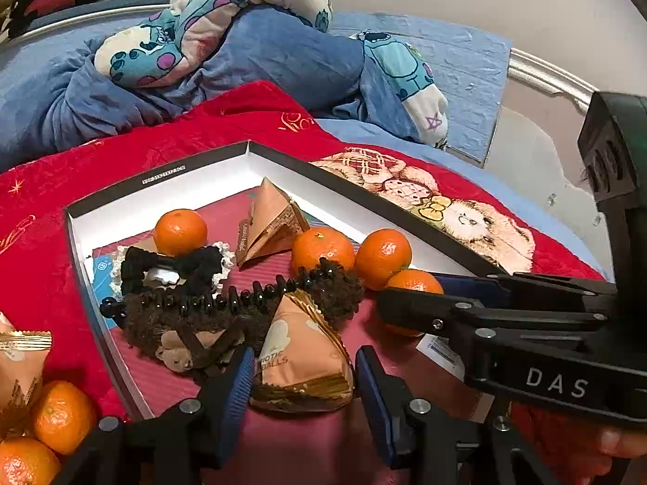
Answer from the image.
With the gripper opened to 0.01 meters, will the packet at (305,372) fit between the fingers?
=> No
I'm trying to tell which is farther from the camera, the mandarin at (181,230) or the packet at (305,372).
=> The mandarin
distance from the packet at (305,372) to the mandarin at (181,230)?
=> Approx. 0.125 meters
